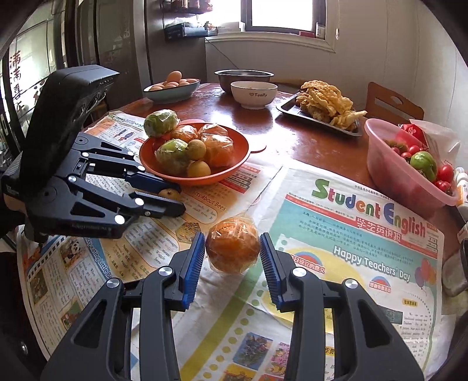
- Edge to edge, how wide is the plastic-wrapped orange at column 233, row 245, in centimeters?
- About 3.4 centimeters.
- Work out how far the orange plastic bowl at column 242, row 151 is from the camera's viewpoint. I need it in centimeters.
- About 21.4 centimeters.
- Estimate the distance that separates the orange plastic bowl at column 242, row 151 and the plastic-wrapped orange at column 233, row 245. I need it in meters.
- About 0.137 meters.
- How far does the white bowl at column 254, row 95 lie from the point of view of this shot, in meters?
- About 0.352 meters.
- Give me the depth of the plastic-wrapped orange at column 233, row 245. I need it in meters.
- About 0.105 meters.
